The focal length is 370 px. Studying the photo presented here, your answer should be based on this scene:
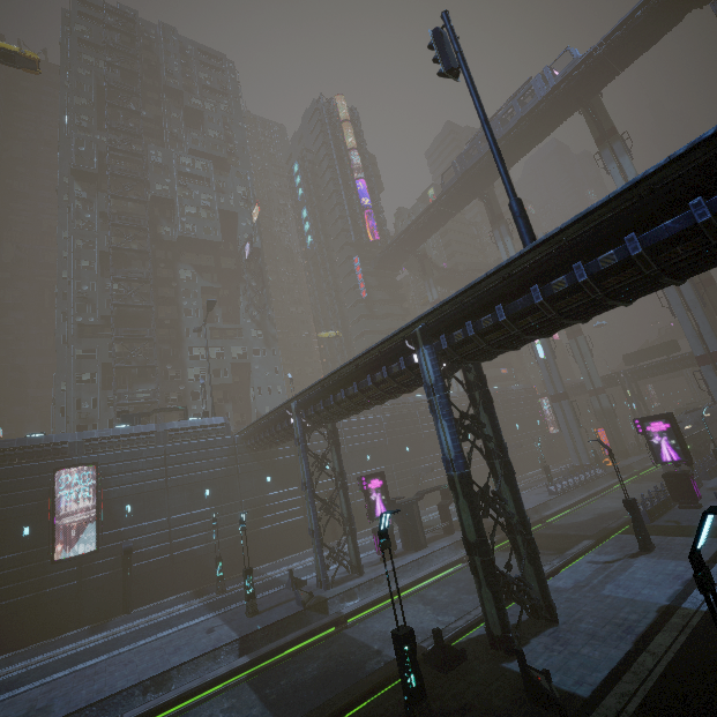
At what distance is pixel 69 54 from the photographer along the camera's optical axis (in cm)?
5867

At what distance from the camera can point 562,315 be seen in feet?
37.4

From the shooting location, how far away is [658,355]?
5777cm

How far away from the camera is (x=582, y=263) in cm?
1014

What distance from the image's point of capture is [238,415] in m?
55.7

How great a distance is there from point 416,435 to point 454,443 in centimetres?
3478

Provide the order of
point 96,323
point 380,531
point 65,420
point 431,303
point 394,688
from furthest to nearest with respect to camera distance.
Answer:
point 431,303, point 96,323, point 65,420, point 394,688, point 380,531

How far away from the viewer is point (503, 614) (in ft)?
41.3

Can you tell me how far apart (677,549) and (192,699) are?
2326 centimetres

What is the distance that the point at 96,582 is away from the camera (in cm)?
2748

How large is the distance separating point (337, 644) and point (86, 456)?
24.4 m

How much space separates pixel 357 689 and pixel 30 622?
26058mm

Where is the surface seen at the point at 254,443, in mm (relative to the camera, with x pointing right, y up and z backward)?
(-9601, -7895, -34307)

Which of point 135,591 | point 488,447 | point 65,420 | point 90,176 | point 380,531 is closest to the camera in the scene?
point 380,531

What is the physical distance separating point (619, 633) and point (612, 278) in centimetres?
1178

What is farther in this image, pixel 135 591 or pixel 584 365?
pixel 584 365

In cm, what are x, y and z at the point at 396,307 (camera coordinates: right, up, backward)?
(736, 979, -7096)

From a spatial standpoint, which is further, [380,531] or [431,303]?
[431,303]

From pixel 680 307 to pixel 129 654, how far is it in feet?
171

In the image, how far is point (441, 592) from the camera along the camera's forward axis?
71.3 ft

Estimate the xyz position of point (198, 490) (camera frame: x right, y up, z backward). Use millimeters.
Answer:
(-14280, -11712, -33083)

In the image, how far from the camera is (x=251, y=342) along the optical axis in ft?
183

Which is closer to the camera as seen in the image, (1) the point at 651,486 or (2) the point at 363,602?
(2) the point at 363,602
